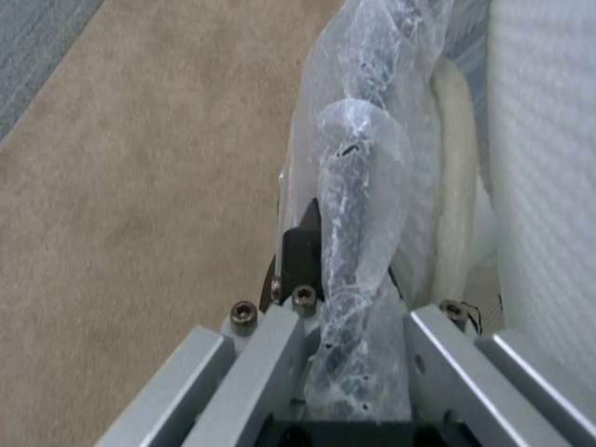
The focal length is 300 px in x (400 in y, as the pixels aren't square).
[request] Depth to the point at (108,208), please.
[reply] 484 mm
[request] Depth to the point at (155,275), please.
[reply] 448 mm
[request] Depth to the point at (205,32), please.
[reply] 667 mm
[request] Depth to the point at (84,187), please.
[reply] 494 mm
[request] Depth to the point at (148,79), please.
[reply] 598 mm
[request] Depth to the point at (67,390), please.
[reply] 378 mm
